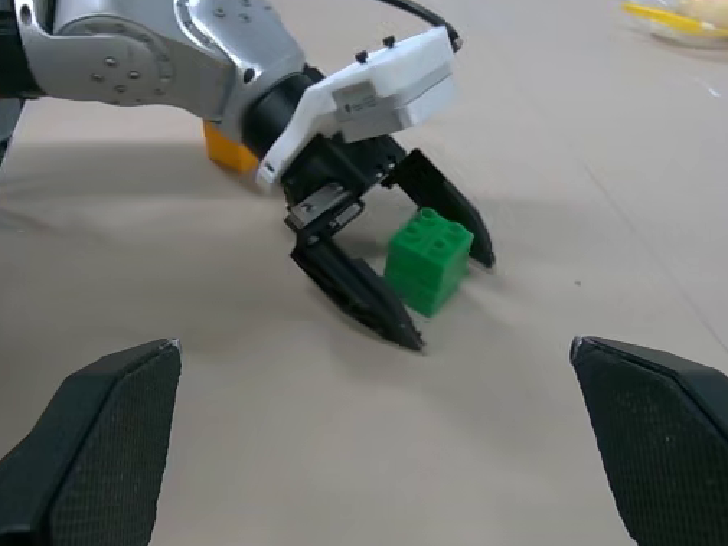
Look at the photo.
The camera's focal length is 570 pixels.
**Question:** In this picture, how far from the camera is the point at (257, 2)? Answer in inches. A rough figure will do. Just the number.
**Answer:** 11

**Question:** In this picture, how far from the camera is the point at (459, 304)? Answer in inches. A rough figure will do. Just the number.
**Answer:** 11

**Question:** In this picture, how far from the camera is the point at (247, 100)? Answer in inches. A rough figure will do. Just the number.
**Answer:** 10

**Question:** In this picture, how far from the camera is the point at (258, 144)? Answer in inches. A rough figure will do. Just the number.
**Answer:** 11

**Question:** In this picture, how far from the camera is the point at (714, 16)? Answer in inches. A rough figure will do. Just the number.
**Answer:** 22

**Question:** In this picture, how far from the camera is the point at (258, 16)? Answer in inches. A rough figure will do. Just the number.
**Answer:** 11

